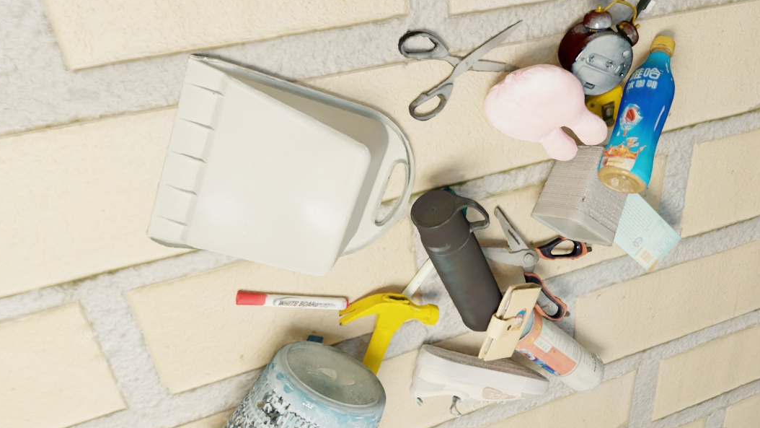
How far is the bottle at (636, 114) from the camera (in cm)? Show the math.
Edges: (664, 35), (618, 192)
Physical span across the view ≈ 20.9 cm
Apparent span = √((664 - 618)² + (192 - 35)²) = 164 px
Focal length ≈ 660 px
Distance from the camera = focal length · physical span / apparent span = 660 · 20.9 / 164 = 84.1 cm
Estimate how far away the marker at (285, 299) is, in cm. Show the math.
Edges: (235, 297), (348, 303)
Physical span across the view ≈ 14.5 cm
Apparent span = √((348 - 235)² + (303 - 297)²) = 113 px
Distance from the camera = focal length · physical span / apparent span = 660 · 14.5 / 113 = 84.7 cm
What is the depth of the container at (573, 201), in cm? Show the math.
Edges: (602, 146), (562, 236)
Physical span across the view ≈ 13.3 cm
Apparent span = √((602 - 562)² + (236 - 146)²) = 98 px
Distance from the camera = focal length · physical span / apparent span = 660 · 13.3 / 98 = 89.6 cm
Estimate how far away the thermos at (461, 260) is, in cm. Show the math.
Edges: (421, 196), (487, 328)
Physical span across the view ≈ 19.3 cm
Apparent span = √((487 - 421)² + (328 - 196)²) = 148 px
Distance from the camera = focal length · physical span / apparent span = 660 · 19.3 / 148 = 86.1 cm
